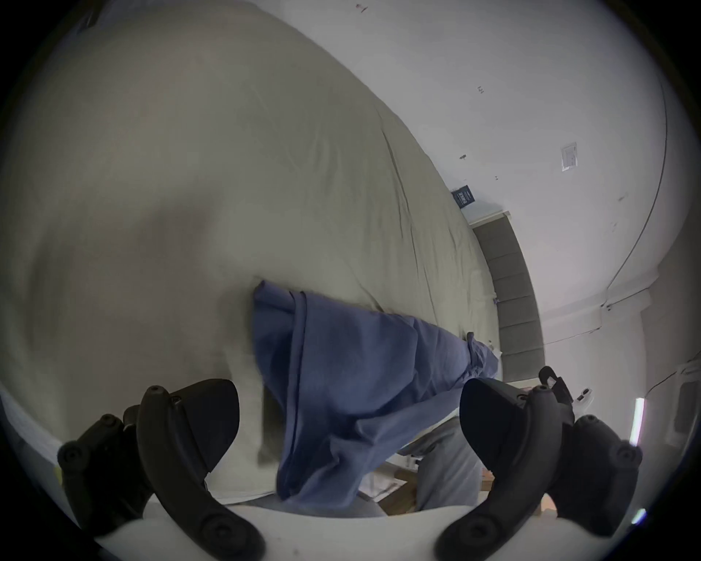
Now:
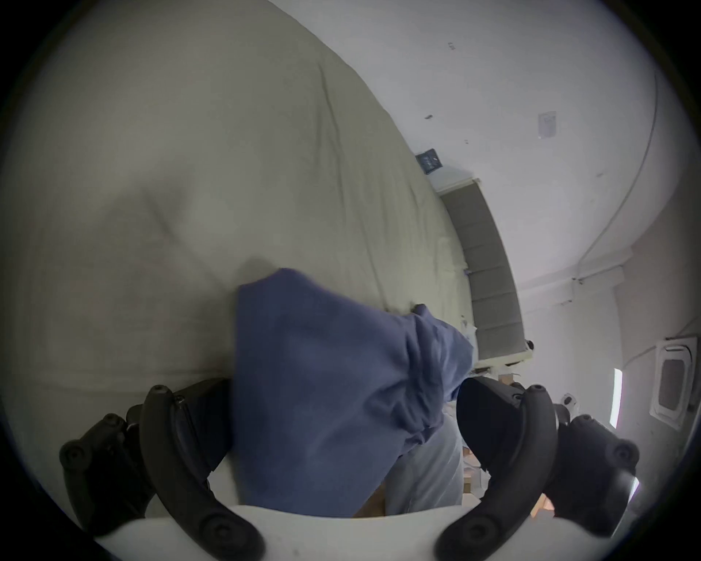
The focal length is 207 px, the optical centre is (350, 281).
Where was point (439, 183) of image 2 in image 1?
[472, 216]
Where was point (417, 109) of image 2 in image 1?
[452, 149]
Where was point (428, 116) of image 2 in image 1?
[462, 156]
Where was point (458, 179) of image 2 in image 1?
[490, 212]
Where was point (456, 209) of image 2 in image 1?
[487, 241]
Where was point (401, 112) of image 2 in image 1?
[438, 153]
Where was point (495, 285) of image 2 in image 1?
[521, 313]
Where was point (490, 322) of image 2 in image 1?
[515, 347]
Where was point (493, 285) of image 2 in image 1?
[519, 313]
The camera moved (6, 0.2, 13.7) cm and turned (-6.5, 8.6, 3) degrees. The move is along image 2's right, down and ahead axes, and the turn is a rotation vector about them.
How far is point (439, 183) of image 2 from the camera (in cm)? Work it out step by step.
Same point in image 1: (472, 216)
Lens distortion: too large to triangulate
Estimated depth ≈ 127.8 cm
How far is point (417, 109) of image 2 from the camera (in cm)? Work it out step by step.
Same point in image 1: (452, 149)
Lens distortion: too large to triangulate
Estimated depth ≈ 81.9 cm
